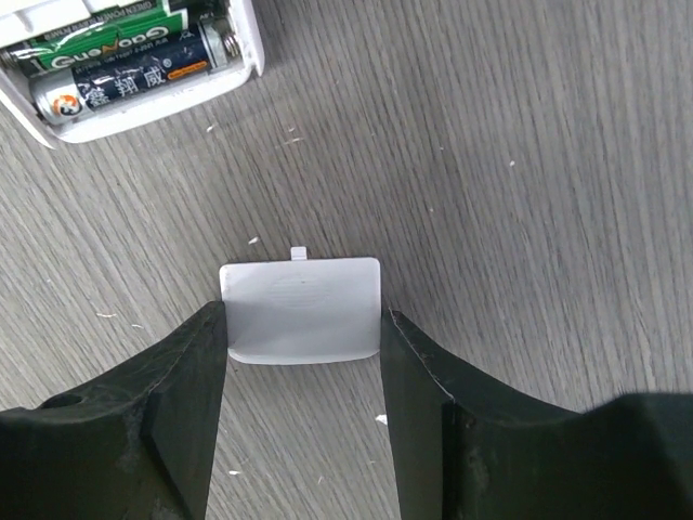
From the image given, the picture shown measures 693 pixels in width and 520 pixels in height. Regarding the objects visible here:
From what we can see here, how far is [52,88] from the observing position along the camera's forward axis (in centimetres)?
9.7

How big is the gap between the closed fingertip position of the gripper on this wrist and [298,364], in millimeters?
17

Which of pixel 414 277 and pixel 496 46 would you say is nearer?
pixel 496 46

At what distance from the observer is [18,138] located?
0.125 meters

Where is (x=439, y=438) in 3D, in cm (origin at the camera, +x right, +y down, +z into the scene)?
(1.4, 2.7, 7.0)

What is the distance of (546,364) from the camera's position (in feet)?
0.541

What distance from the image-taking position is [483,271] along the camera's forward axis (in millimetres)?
150

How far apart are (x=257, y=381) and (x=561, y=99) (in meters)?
0.128

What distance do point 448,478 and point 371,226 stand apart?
8.6 centimetres

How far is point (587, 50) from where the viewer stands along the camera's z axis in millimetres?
127

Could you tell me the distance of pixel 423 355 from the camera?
100mm

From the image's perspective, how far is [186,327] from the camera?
116 millimetres

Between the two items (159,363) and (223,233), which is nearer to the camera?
(159,363)

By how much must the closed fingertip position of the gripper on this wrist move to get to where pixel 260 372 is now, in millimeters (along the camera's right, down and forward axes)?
(-16, 21, 10)

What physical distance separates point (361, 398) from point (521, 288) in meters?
0.065

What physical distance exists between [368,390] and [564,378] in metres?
0.068

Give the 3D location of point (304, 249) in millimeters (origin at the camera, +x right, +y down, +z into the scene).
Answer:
(-13, -3, 142)

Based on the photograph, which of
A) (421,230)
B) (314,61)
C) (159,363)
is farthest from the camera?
(421,230)

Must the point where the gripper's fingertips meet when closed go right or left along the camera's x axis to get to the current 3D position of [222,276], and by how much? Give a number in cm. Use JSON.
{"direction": "left", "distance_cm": 2.5}

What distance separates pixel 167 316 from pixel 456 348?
9.7 centimetres

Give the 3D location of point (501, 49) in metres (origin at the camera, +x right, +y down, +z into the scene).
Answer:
(0.041, -0.055, 0.126)

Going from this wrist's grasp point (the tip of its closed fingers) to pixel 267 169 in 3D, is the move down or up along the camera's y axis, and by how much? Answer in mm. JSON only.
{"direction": "up", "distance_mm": 43}

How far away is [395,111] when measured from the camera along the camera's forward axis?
0.130 meters

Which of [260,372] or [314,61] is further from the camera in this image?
[260,372]

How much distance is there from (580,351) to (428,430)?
0.108 meters

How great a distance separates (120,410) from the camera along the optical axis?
0.061 metres

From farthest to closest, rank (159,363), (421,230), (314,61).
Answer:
(421,230) > (314,61) > (159,363)
